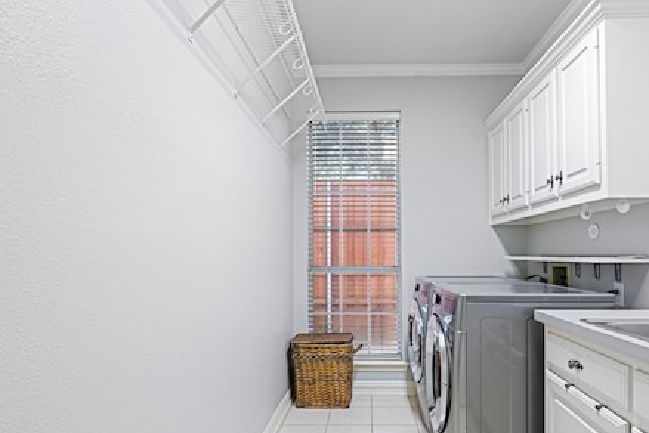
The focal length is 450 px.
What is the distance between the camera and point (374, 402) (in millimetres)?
3327

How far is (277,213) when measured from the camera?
3138mm

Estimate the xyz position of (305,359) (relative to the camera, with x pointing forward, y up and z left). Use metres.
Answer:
(3.23, -1.04, 0.13)

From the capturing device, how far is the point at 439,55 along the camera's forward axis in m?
3.46

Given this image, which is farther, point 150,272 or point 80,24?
point 150,272

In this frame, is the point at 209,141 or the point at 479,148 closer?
the point at 209,141

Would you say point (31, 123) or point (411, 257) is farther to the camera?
point (411, 257)

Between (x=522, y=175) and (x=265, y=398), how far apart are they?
80.9 inches

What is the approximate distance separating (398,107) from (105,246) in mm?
3023

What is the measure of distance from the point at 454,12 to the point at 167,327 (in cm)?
252

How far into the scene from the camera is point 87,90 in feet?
3.35

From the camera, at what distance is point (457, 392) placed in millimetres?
1875

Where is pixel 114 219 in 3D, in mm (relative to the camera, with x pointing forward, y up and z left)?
(1095, -11, 481)

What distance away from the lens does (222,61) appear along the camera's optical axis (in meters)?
1.94

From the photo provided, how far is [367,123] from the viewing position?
3.78 metres

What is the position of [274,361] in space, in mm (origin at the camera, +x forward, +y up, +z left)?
(2925, -946, 321)

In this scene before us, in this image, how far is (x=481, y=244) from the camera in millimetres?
3534

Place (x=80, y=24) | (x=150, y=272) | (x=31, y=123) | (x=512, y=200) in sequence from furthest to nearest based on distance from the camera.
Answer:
(x=512, y=200) > (x=150, y=272) > (x=80, y=24) > (x=31, y=123)

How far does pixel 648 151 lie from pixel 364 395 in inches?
103

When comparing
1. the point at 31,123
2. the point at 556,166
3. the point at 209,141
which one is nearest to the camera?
the point at 31,123

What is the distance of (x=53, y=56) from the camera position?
915mm

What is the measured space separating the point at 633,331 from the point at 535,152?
1338 millimetres

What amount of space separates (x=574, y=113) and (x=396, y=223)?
1.84 metres
